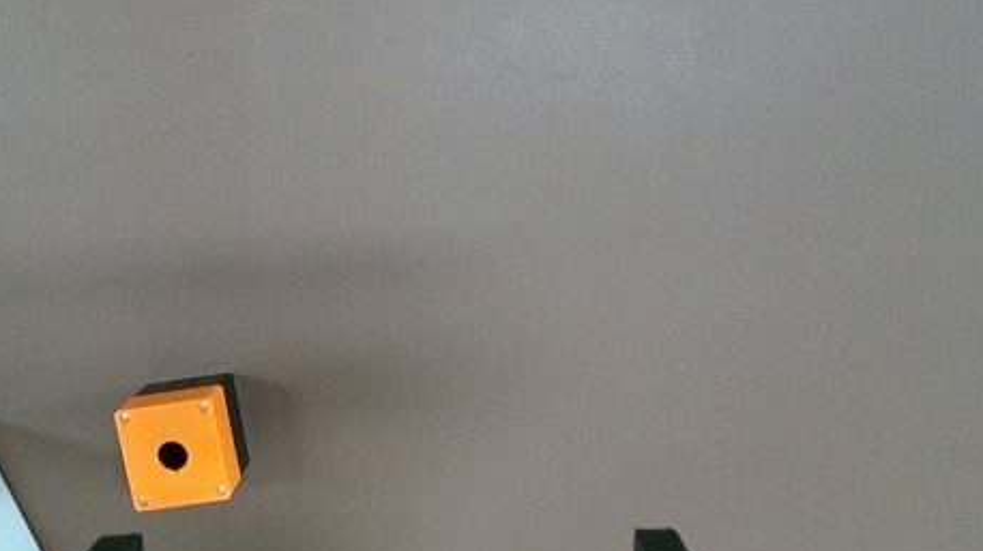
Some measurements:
Query: To grasp the orange box at (179,429), what opening width is needed in inches? Answer in JSON.
Result: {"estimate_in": 3.4}
